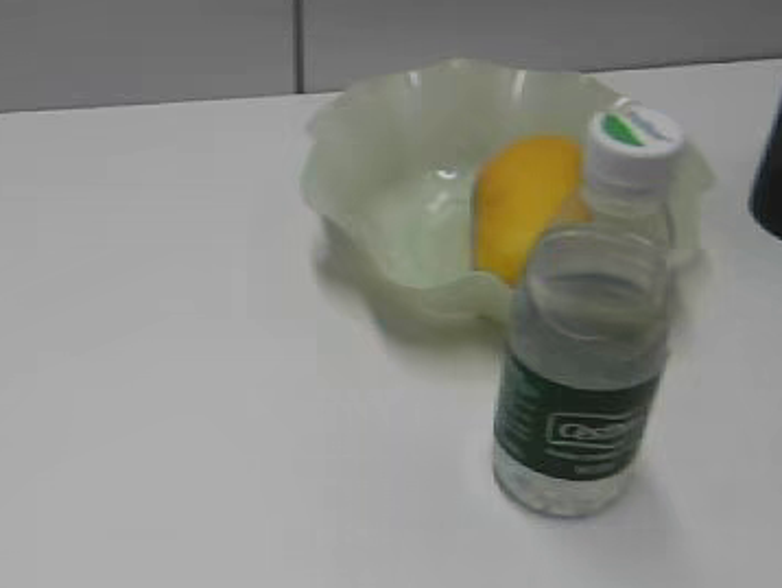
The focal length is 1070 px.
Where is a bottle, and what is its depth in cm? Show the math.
Position in the image: (586, 350)
Opposite edges: (514, 297), (667, 321)
Span in pixels = sqrt((667 - 514)^2 + (321 - 297)^2) = 155 px
True span: about 5.5 cm
Depth = focal length * true span / span in pixels = 1070 * 5.5 / 155 = 38.0 cm
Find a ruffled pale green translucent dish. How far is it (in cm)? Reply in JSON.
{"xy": [400, 145], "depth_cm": 61.5}
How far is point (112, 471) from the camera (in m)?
0.471
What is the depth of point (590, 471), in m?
0.434
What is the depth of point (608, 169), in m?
0.351
